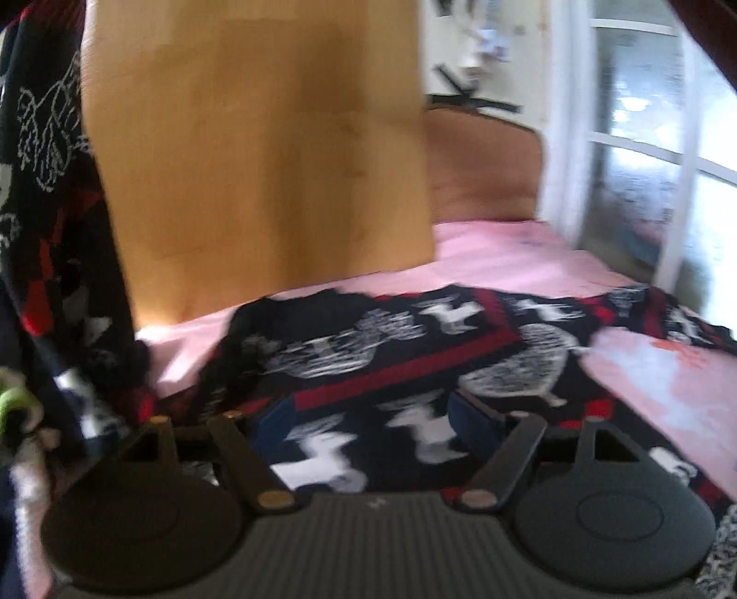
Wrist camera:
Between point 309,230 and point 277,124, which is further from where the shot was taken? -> It would be point 309,230.
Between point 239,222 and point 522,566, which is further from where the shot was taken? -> It would be point 239,222.
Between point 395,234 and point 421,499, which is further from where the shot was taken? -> It would be point 395,234.
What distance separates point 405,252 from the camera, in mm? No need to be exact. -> Its depth is about 435 mm.
